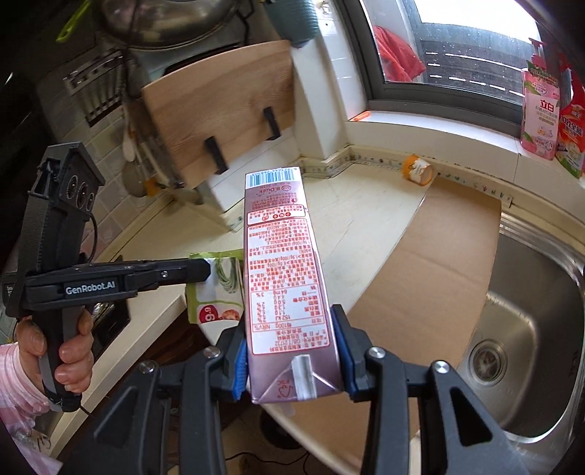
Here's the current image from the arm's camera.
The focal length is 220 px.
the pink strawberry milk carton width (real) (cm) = 4
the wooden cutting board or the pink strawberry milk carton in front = pink strawberry milk carton
